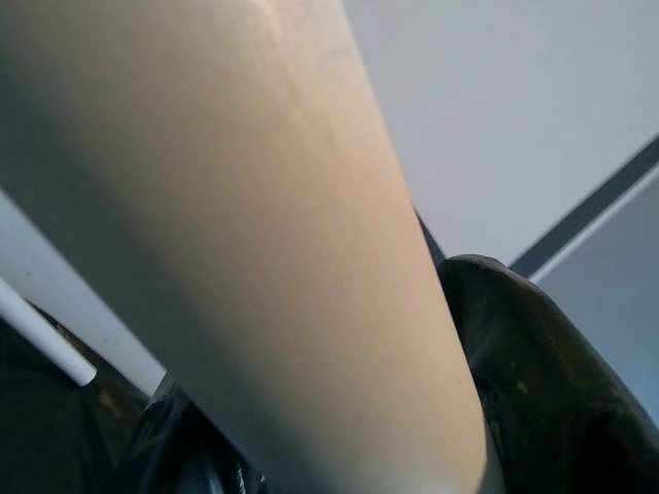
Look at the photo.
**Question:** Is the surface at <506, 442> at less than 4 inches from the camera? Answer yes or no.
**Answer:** yes

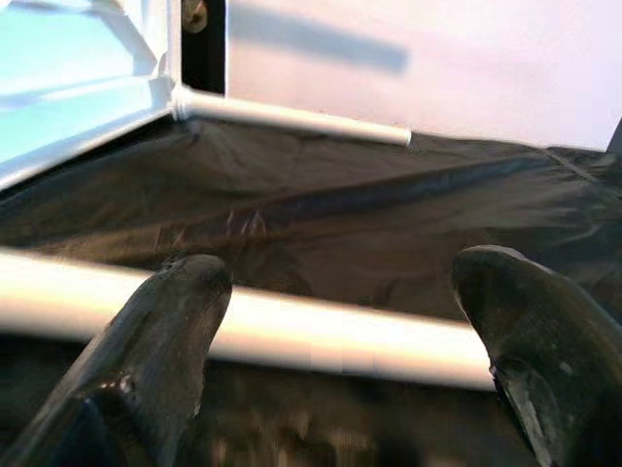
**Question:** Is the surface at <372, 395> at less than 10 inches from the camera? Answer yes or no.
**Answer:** yes

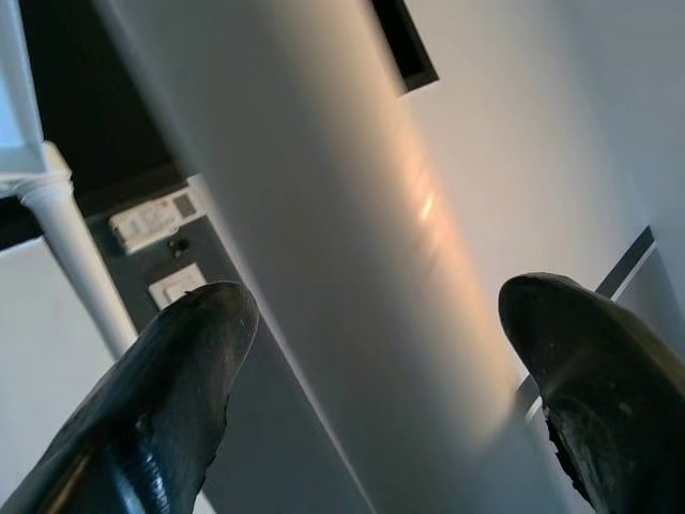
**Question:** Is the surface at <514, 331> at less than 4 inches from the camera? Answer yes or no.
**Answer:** yes

